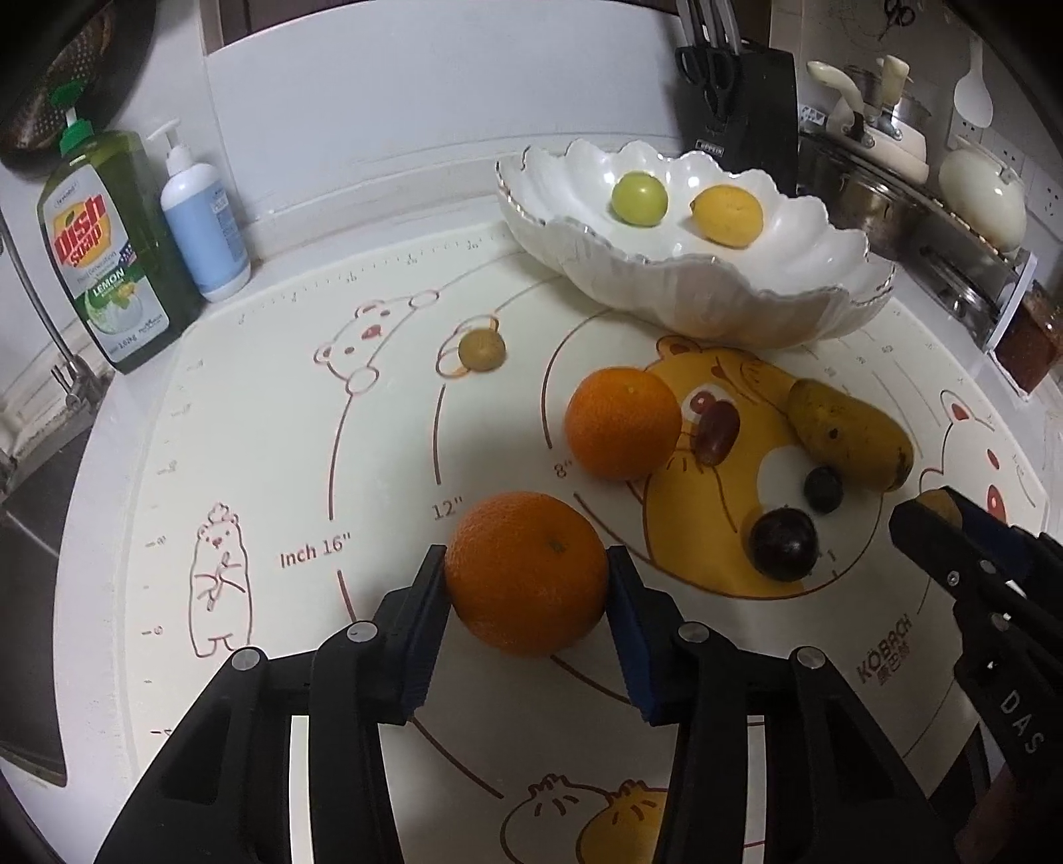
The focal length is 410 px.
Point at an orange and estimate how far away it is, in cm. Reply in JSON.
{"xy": [525, 562], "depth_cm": 9.4}
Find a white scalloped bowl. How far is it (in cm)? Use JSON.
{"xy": [618, 268], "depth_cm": 16.8}
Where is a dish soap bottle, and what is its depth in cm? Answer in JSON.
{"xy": [212, 214], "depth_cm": 22.5}
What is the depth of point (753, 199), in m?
0.250
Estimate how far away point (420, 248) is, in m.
0.300
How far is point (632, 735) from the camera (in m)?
0.108
